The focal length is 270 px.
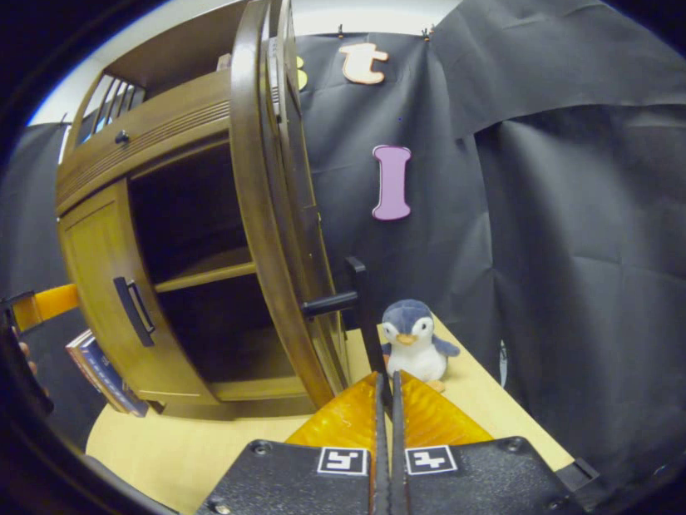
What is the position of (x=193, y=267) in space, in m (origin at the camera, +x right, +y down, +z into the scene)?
(-0.299, 0.018, 0.471)

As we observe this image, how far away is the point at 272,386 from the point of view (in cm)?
48.7

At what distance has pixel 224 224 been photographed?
67.4 cm

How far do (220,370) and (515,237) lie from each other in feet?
3.032

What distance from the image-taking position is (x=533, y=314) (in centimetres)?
63.1

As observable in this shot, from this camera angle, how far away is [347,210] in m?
0.976

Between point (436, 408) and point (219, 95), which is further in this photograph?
point (219, 95)

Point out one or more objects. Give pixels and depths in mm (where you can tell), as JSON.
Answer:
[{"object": "light wooden table", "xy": [183, 455]}, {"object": "plush penguin", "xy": [412, 344], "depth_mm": 463}]

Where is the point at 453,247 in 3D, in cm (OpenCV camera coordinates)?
(43.6, -4.8, 99.3)

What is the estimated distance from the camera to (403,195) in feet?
3.149

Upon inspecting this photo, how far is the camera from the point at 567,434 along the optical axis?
37.0cm

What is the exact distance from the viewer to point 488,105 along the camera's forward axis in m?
0.592

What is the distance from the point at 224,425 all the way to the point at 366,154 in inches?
41.81

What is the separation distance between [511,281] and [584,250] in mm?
405

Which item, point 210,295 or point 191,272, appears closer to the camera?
point 191,272

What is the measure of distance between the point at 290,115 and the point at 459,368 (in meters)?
0.662

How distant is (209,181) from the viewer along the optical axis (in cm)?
61.9

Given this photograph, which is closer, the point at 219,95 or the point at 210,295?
the point at 219,95
